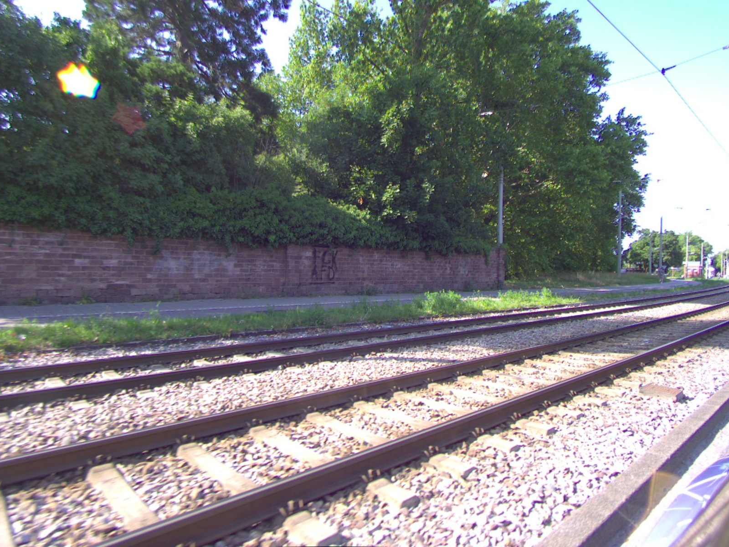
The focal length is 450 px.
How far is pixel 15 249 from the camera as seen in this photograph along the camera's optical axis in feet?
36.4

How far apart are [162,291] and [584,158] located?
83.7 feet

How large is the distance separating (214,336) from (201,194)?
736cm

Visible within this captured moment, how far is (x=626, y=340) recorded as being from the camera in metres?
10.2

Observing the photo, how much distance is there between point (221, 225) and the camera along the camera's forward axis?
14.6 m

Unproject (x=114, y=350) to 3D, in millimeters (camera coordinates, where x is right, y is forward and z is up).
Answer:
(-4143, 7222, -1229)

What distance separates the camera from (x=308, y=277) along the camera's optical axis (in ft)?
57.3

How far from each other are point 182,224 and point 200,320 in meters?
5.18

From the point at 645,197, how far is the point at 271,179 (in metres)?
51.2

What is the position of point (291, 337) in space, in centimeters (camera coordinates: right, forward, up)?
(-156, 955, -130)

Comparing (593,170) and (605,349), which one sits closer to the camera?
(605,349)

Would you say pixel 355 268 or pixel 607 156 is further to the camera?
pixel 607 156

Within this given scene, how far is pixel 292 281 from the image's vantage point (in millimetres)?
16871

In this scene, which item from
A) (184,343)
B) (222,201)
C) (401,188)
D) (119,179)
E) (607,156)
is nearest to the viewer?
(184,343)

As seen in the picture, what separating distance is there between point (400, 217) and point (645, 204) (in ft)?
148

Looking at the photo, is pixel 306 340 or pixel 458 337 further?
pixel 458 337

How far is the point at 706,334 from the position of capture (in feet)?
34.4

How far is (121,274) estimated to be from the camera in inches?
506

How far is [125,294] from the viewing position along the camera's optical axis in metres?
12.9

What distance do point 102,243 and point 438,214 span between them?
16483 mm

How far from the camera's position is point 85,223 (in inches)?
467

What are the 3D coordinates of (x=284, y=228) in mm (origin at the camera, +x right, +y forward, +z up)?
(-2858, 15827, 1531)

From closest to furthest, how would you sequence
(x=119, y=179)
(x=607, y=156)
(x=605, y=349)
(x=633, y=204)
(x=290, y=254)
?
(x=605, y=349), (x=119, y=179), (x=290, y=254), (x=607, y=156), (x=633, y=204)
